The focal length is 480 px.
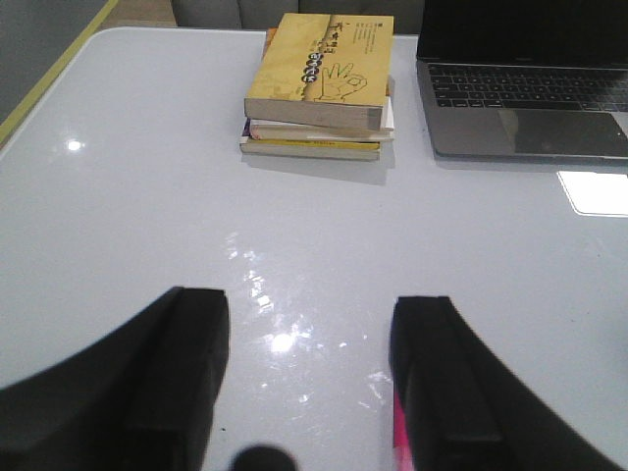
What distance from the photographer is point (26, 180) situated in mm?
499

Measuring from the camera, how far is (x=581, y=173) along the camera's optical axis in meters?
0.520

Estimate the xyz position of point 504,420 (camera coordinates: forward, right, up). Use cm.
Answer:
(7.5, 2.9, -3.2)

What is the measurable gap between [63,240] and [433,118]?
416 mm

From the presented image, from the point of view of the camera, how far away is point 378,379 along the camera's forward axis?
1.161 feet

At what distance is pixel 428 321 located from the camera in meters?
0.102

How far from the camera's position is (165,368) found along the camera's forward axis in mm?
87

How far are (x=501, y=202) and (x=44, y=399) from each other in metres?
0.476

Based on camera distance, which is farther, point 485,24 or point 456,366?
point 485,24

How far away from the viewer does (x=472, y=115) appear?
0.578 m

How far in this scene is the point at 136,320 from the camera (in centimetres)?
9.6

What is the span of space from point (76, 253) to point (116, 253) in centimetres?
3.5

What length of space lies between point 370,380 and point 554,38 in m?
0.542

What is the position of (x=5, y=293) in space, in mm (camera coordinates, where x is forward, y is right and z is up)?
(401, -256, -66)

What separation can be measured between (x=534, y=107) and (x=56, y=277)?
0.549m

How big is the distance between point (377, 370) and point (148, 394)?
0.980 feet

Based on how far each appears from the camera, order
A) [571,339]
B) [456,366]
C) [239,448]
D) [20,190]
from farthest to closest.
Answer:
[20,190]
[571,339]
[239,448]
[456,366]

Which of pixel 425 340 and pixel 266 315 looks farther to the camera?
pixel 266 315

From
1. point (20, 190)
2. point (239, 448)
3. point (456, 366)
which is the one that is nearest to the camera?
point (456, 366)

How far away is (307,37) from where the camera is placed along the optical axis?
1.960 ft

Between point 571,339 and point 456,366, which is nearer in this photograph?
point 456,366

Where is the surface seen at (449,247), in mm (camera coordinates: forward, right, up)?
(443, 124, -31)

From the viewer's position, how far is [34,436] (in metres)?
0.060
